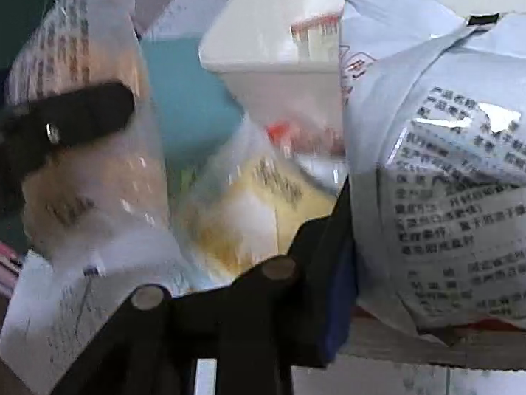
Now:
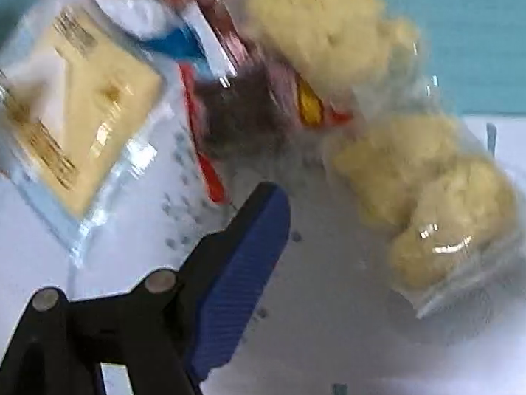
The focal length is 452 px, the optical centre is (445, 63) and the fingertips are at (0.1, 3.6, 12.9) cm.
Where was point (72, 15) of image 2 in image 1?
[272, 168]
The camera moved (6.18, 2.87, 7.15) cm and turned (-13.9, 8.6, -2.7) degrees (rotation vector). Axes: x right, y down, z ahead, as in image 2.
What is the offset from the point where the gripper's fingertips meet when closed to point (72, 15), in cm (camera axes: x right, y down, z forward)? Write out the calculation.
In image 1: (272, 168)
Lens distortion: too large to triangulate
Estimated depth ≈ 19.6 cm
Right of the camera ≈ -21.8 cm
Down from the camera ≈ -2.8 cm
Offset = (right, down, depth) − fingertips = (-21.8, -2.8, 19.6) − (0.1, 3.6, 12.9) = (-21.9, -6.4, 6.7) cm
Would closing now pinch that exact spot? no
